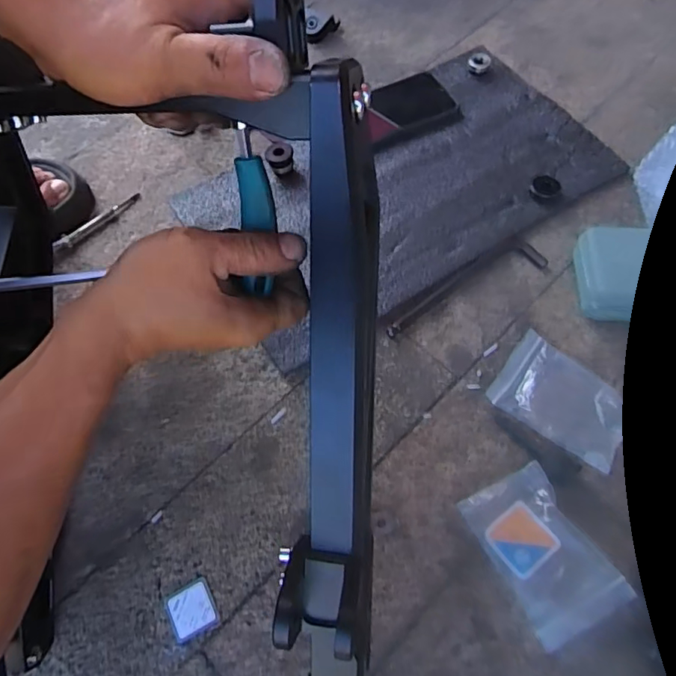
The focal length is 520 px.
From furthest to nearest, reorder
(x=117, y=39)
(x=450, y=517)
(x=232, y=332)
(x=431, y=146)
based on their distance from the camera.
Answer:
1. (x=431, y=146)
2. (x=450, y=517)
3. (x=232, y=332)
4. (x=117, y=39)

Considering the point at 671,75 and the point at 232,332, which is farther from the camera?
the point at 671,75

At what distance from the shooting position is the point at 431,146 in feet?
1.889

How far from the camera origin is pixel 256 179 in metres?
0.269

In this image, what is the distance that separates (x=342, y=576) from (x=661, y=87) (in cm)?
67.1

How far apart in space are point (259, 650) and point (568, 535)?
25.0 centimetres

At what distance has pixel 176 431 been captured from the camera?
0.456 m

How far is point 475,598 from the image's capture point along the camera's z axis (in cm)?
39.5

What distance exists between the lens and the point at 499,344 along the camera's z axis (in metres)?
0.482

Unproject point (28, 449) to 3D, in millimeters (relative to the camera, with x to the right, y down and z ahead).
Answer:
(-143, 52, 238)

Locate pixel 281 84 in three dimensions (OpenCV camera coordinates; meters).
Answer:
(-0.025, -0.111, 0.226)

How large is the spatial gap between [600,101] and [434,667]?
2.016 ft

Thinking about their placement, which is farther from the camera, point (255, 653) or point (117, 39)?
point (255, 653)

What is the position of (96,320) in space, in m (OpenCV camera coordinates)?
(-0.120, -0.009, 0.255)

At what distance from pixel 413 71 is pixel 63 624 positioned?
672mm

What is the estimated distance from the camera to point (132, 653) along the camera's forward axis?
38.2cm

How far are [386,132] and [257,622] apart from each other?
49.9cm

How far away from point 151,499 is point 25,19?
34.4 cm

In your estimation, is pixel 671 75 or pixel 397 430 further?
pixel 671 75

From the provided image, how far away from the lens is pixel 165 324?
10.26 inches

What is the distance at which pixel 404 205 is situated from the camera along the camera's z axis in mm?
544

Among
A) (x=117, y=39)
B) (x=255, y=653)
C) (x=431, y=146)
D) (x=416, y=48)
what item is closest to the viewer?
(x=117, y=39)

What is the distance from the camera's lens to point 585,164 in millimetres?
561
